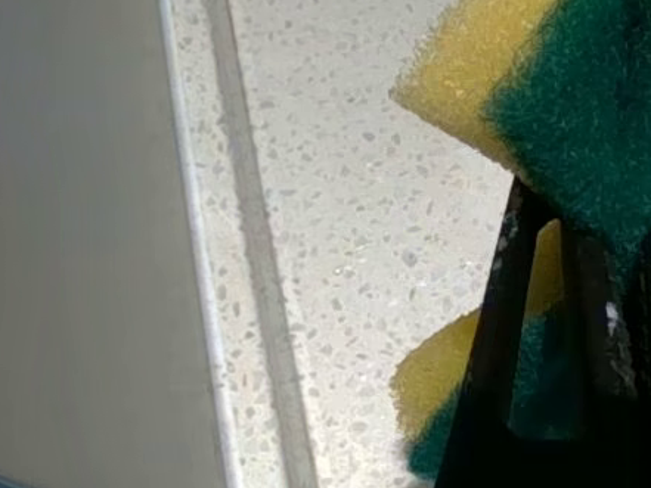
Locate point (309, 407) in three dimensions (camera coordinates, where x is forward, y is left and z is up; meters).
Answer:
(0.313, 0.004, -0.051)

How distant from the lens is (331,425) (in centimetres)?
31.0

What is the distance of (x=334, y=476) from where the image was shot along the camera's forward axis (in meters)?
0.304

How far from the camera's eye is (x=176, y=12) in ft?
1.268

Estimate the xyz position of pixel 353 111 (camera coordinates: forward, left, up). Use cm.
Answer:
(35.7, -1.1, 4.9)

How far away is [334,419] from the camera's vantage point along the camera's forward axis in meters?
0.311

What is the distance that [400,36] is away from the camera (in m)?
0.366

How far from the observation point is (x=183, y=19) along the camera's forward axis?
383 mm

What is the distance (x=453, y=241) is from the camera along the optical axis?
0.327 m

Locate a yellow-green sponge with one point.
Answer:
(610, 81)

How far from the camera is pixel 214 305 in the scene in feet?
1.065
